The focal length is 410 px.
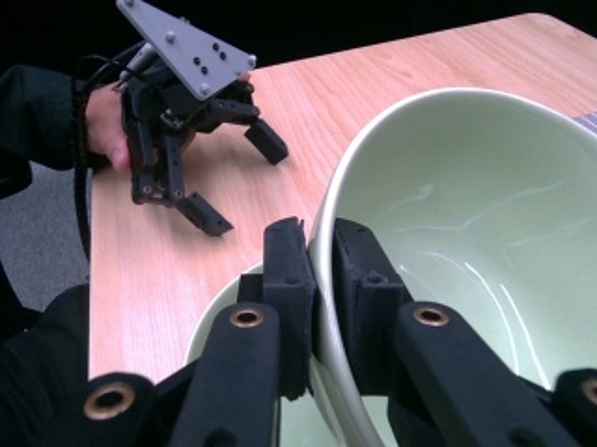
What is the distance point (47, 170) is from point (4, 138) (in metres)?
1.31

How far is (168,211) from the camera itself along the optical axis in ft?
1.11

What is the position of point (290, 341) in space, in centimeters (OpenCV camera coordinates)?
(-0.2, 2.2, 7.4)

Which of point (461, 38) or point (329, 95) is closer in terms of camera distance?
point (329, 95)

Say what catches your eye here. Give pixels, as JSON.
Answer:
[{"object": "pale green bowl", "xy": [487, 213]}]

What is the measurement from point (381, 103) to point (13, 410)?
1.377 feet

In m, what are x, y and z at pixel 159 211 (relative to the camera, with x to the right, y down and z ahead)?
(-0.118, -0.010, 0.340)

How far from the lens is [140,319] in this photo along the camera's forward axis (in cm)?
27.1

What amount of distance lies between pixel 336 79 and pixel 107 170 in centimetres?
27.0

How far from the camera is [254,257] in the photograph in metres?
0.30

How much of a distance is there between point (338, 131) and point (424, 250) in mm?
253

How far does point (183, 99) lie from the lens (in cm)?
28.2

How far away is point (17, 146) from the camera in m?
0.34

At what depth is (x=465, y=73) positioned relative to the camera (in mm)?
469

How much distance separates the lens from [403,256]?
0.567ft

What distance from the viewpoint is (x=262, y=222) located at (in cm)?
32.6

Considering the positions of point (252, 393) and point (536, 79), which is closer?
point (252, 393)

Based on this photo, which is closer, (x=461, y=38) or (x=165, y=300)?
(x=165, y=300)
